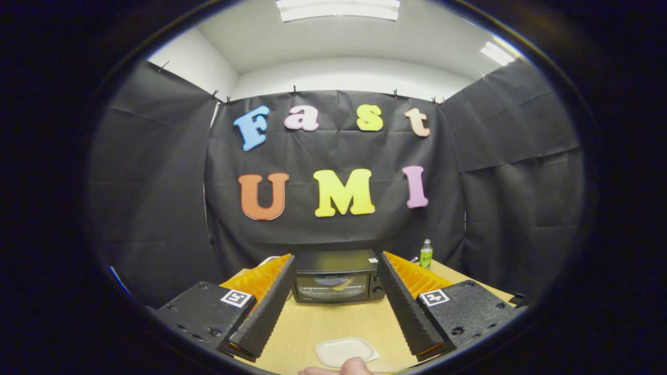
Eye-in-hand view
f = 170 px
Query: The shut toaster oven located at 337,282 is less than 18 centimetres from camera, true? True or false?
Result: false
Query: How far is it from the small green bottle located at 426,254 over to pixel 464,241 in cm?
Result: 58.4
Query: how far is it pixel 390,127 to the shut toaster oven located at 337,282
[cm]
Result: 109.8
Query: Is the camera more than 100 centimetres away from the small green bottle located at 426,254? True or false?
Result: false
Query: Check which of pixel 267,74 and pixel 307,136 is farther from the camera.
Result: pixel 267,74
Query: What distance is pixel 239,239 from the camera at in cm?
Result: 79.4
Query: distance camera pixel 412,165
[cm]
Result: 99.3
